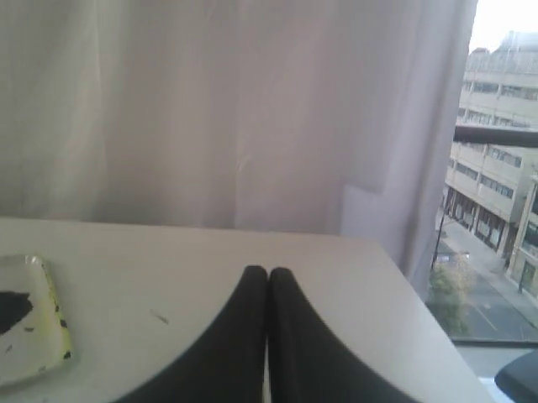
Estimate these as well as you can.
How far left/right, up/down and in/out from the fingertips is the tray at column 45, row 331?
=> Left: 24.2 cm; down: 24.2 cm; forward: 27.7 cm.
